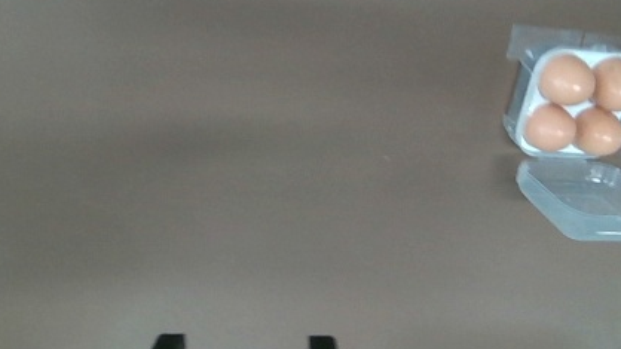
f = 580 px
Prompt: Determine whether the smooth orange-brown egg at (550, 125) is narrower than 2.7cm.
Response: Nope

